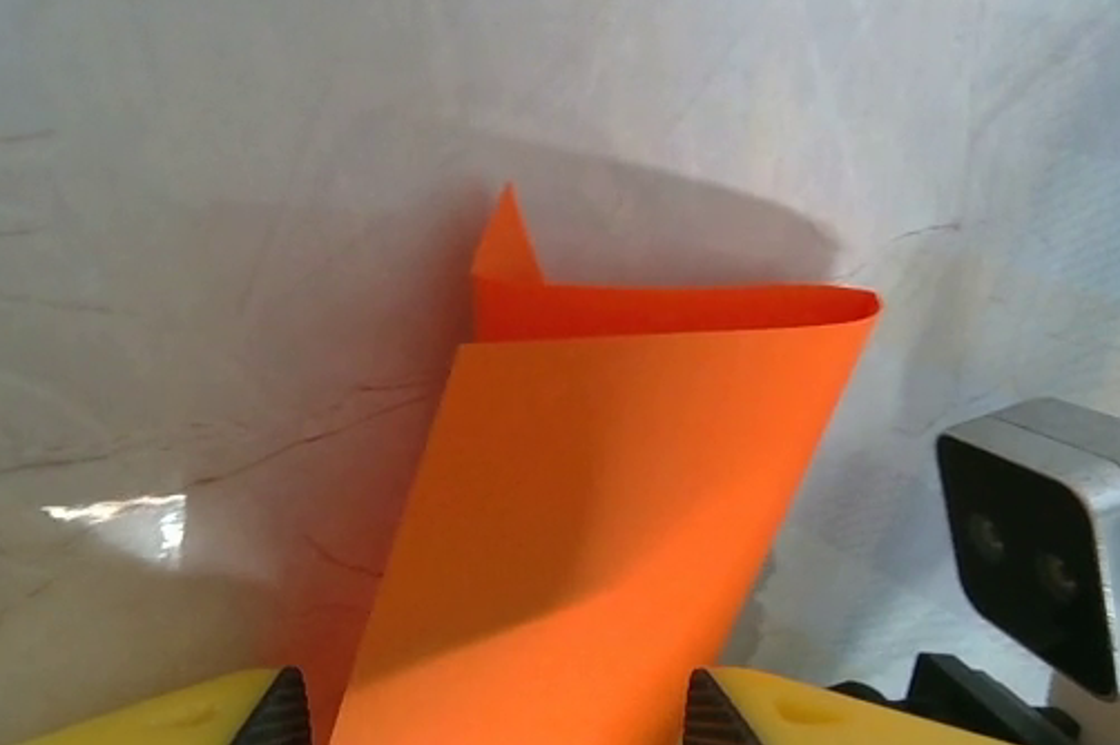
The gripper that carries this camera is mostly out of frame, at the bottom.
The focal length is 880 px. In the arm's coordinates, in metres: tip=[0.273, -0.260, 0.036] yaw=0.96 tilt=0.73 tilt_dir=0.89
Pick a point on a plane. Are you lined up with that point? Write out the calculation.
Plane: at (619, 511)
Spot straight below the gripper: (429, 655)
Error right in the picture: about 0.028 m
Error up in the picture: about 0.009 m
Picture right, in the arm's axes = (cos(yaw), sin(yaw)) = (cos(0.96), sin(0.96)) = (0.574, 0.819)
Picture up, in the arm's axes = (-sin(yaw), cos(yaw)) = (-0.819, 0.574)
Move = error right * picture right + error up * picture up = 0.028 * (0.574, 0.819) + 0.009 * (-0.819, 0.574) = (0.009, 0.028) m
Target = tip + move = (0.273, -0.260) + (0.009, 0.028) = (0.282, -0.232) m
Distance to move = sqrt(0.009^2 + 0.028^2) = 0.029 m
Lined up (within 0.02 m)? 0.029 >= 0.02, so no
